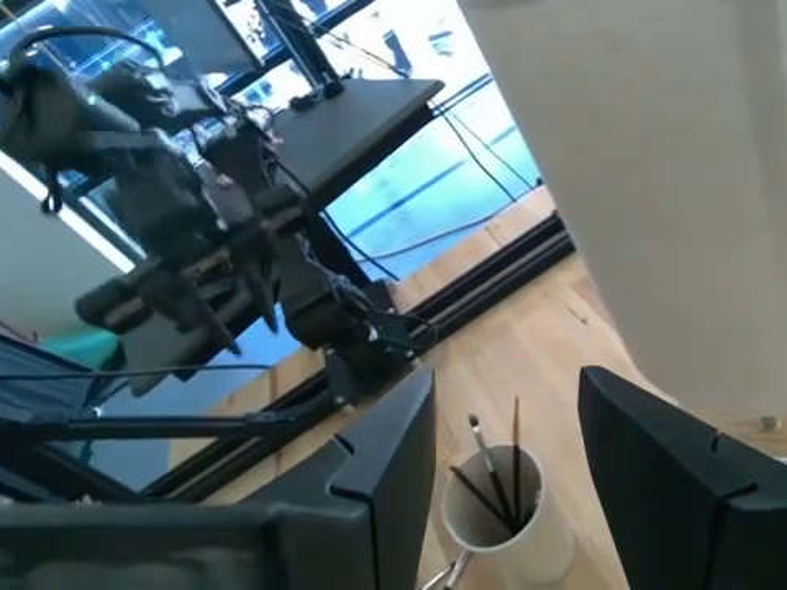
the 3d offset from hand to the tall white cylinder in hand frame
7 cm right; 5 cm up; 8 cm forward
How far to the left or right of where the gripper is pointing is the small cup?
4 cm right
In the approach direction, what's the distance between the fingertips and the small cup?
19 cm
